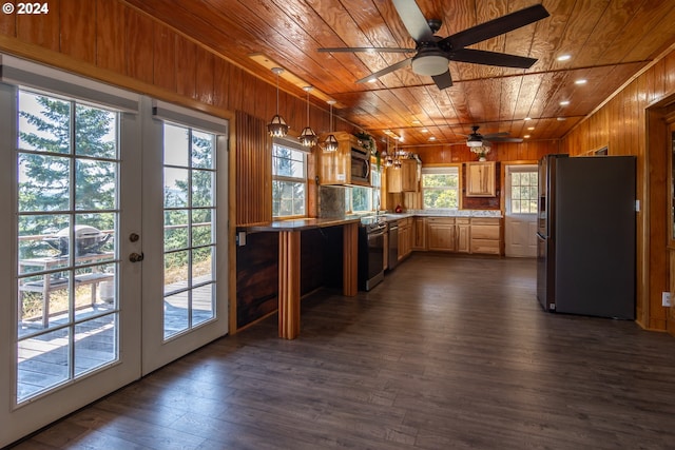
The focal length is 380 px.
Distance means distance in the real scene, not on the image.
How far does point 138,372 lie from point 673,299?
4.39m

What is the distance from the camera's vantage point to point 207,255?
3.13 m

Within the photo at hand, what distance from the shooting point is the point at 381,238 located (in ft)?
18.0

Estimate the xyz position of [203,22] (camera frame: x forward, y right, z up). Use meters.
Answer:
(2.58, -0.92, 1.38)

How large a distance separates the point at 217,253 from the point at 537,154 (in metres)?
6.98

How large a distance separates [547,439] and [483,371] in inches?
30.5

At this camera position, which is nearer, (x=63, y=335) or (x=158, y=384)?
(x=63, y=335)

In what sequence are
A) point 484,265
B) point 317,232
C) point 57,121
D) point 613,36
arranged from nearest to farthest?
1. point 57,121
2. point 613,36
3. point 317,232
4. point 484,265

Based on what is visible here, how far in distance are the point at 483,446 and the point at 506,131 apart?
596cm

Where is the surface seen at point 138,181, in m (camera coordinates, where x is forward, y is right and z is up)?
(2.47, -1.30, 0.28)

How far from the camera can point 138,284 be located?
8.22 ft

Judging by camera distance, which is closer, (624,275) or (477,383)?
(477,383)

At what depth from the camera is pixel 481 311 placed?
410cm

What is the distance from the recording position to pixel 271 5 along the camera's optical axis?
2.39 meters

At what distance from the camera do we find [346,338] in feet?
10.8

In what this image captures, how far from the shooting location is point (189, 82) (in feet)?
9.32

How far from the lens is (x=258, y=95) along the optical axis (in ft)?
12.1

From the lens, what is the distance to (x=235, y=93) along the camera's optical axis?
132 inches

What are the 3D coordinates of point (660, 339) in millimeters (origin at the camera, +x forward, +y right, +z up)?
(3258, 2784, -990)

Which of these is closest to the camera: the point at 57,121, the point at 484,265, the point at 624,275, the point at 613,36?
the point at 57,121

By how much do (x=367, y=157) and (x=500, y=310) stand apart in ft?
9.03

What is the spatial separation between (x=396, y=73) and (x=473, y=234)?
5270mm
